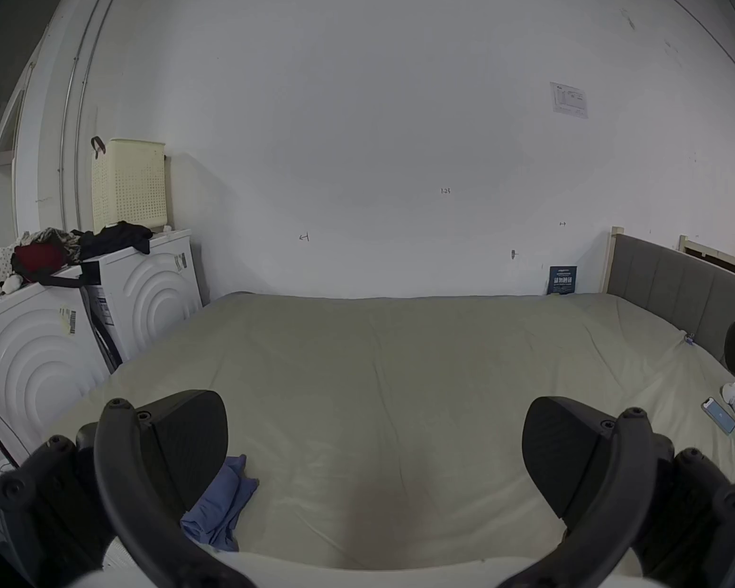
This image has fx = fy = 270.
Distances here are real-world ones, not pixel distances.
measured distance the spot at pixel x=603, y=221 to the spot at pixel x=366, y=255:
1.266 m
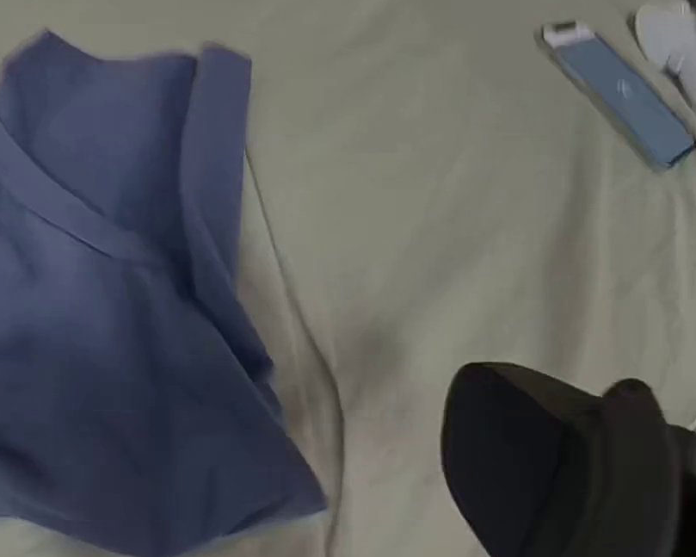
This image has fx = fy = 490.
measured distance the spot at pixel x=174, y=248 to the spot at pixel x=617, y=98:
0.334 m
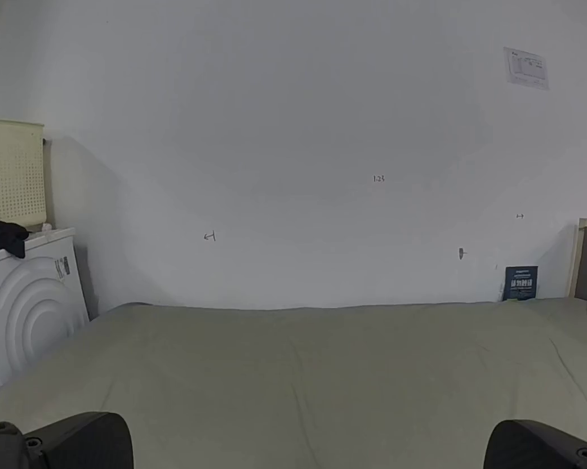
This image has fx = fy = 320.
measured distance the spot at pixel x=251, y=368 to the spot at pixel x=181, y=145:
0.868 m
